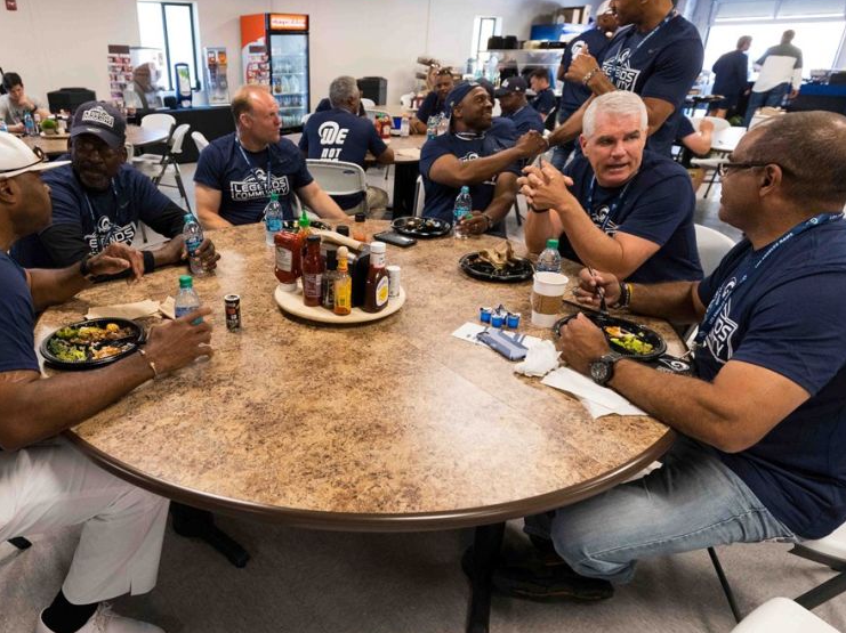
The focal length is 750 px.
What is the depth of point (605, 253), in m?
2.075
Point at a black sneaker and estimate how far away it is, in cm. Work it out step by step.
Pixel: (549, 583)
Opposite edges: (493, 576), (614, 591)
Span in the image = sqrt((614 - 493)^2 + (591 - 576)^2) = 122 px
Real span ≈ 31.7 cm
Distance = focal length * real span / span in the image = 750 * 31.7 / 122 = 194.9 cm
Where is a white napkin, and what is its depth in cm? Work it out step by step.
Pixel: (591, 394)
Opposite edges: (547, 373), (644, 414)
Span in the image = sqrt((644 - 547)^2 + (414 - 373)^2) = 105 px
Real span ≈ 21.8 cm
Distance = focal length * real span / span in the image = 750 * 21.8 / 105 = 155.7 cm
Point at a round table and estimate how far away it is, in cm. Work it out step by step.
Pixel: (361, 410)
Opposite edges: (40, 335), (663, 449)
Span in the image = sqrt((663 - 40)^2 + (449 - 335)^2) = 633 px
Real span ≈ 125.3 cm
Distance = focal length * real span / span in the image = 750 * 125.3 / 633 = 148.5 cm
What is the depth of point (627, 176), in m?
2.223
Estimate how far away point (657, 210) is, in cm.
214.9
